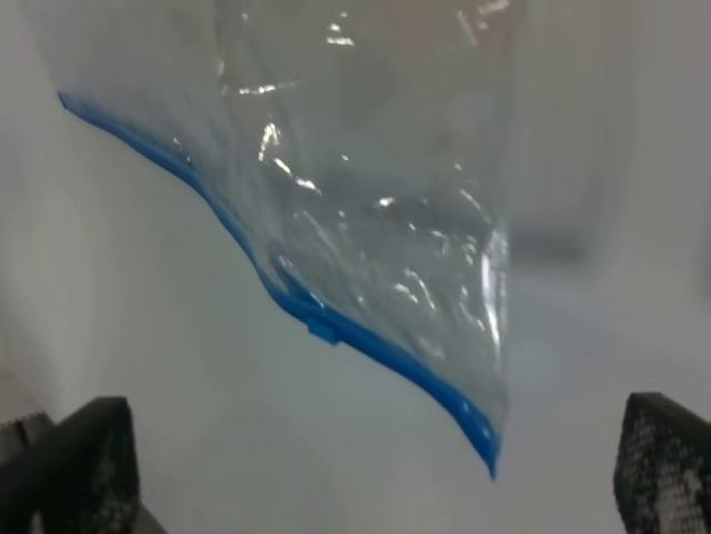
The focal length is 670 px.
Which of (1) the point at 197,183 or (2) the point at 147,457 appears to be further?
(2) the point at 147,457

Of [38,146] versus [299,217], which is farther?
[38,146]

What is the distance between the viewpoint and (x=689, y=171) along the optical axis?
139 mm

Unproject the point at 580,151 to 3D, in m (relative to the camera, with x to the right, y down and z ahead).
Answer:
(0.051, -0.026, 0.155)

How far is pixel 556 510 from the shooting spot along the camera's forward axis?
0.18 meters

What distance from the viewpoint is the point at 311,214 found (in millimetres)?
229

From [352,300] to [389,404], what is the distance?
3.7 cm

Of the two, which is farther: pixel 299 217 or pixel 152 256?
pixel 152 256

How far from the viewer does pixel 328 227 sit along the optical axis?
8.84 inches

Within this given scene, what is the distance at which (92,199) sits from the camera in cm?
35.6

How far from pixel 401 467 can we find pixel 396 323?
52 mm

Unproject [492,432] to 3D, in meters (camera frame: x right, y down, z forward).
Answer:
(0.039, 0.047, 0.195)

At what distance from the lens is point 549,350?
0.17 meters

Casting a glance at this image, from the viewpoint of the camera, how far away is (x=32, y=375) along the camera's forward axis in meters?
0.51

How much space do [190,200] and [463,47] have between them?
0.15 meters

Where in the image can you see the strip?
[378, 354]

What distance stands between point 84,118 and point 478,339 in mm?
243

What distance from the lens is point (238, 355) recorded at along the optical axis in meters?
0.29
